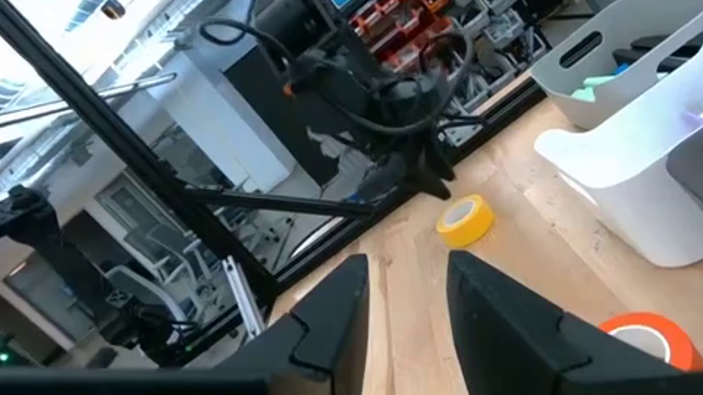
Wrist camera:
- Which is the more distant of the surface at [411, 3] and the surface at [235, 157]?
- The surface at [235, 157]
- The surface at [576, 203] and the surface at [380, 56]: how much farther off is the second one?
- Approximately 1.92 m
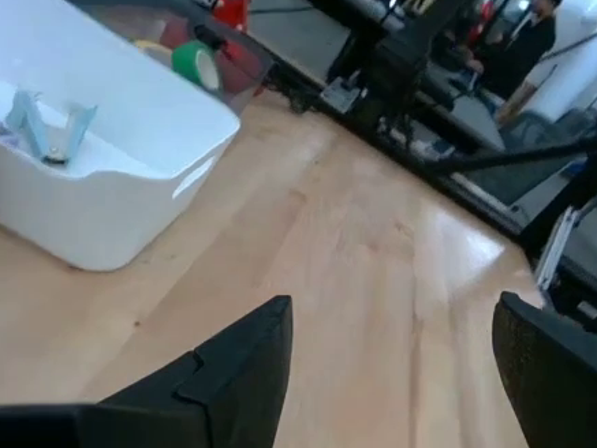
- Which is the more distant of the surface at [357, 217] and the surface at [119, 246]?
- The surface at [357, 217]
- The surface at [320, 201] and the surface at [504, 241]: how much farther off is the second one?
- Approximately 0.23 m
